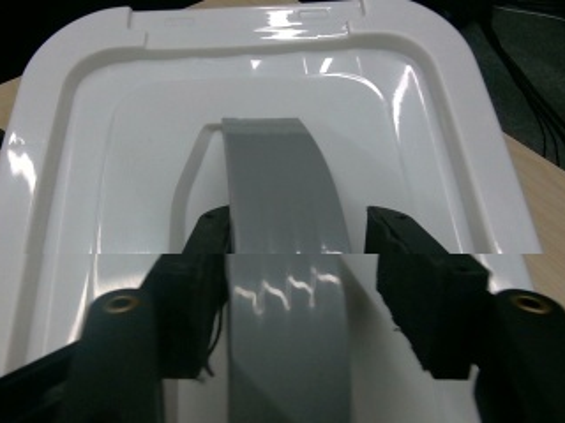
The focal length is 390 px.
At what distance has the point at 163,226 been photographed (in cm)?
15.6

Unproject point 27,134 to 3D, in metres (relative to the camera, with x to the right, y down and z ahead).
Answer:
(-0.109, -0.033, 0.159)

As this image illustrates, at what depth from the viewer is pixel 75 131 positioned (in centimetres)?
17.0

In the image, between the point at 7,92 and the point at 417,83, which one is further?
the point at 7,92

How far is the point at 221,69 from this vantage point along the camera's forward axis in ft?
0.604

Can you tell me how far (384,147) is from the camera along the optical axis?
17.0cm

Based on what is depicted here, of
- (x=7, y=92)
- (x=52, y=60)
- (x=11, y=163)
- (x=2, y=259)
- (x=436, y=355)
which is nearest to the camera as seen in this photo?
(x=436, y=355)

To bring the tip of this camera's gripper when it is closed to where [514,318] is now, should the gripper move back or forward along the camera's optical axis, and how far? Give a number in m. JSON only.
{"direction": "back", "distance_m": 0.050}

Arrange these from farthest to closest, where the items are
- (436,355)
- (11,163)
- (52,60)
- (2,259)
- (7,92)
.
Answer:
(7,92)
(52,60)
(11,163)
(2,259)
(436,355)

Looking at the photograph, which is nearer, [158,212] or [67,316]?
[67,316]

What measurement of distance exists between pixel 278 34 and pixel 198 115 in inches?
2.24

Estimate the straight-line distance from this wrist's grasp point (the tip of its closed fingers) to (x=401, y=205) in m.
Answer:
0.062

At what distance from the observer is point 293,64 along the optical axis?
186 mm

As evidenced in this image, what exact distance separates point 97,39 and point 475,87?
17.6 cm

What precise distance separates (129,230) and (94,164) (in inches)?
1.45

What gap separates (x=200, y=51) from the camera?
0.601 ft

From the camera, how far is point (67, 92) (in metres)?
0.172

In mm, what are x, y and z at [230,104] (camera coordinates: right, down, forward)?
(-24, -50, 178)

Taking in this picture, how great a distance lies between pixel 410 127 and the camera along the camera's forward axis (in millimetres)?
173

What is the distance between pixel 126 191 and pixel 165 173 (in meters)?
0.018

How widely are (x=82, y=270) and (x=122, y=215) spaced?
2.7 centimetres

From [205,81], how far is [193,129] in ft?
0.087

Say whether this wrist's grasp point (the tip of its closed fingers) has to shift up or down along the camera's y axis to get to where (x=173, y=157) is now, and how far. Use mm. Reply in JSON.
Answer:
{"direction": "up", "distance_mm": 30}

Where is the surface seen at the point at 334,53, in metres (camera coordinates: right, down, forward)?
(0.025, -0.077, 0.187)

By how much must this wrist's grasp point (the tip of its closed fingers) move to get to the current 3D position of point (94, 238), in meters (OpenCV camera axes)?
(-0.080, 0.005, 0.038)

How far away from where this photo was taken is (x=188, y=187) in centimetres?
16.3

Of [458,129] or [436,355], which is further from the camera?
[458,129]
